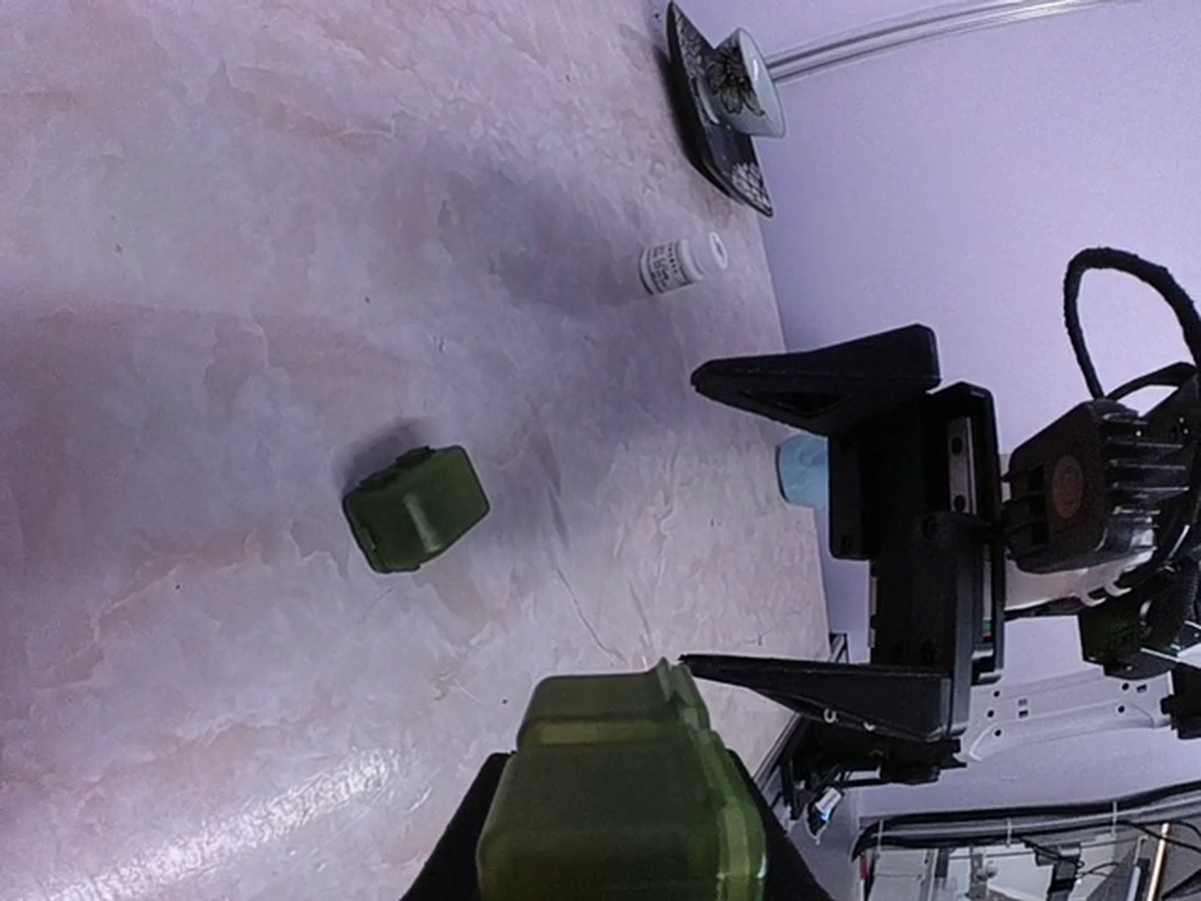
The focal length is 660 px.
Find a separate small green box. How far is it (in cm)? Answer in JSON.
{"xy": [415, 507], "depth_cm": 19.1}
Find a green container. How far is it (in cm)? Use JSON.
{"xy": [614, 817], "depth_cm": 6.1}
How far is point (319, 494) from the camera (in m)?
0.186
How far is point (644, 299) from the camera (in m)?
0.409
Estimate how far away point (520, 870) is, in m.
0.062
